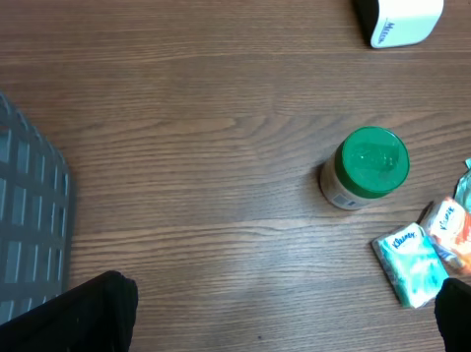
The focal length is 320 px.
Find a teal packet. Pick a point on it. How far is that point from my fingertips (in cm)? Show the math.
Where the fingertips would meet: pixel (281, 291), depth ~ 9.5 cm
Teal packet: pixel (405, 251), depth ~ 32.8 cm
Forward = object depth - fingertip depth = 32.8 - 9.5 = 23.3 cm
Right of the fingertips ~ 12.5 cm
Down from the fingertips ~ 4.1 cm
Straight-line distance = sqrt(forward**2 + right**2 + down**2) = sqrt(23.3**2 + 12.5**2 + 4.1**2) = 26.8 cm
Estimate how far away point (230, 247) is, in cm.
33.5
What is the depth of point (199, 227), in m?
0.336
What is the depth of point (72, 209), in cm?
32.0
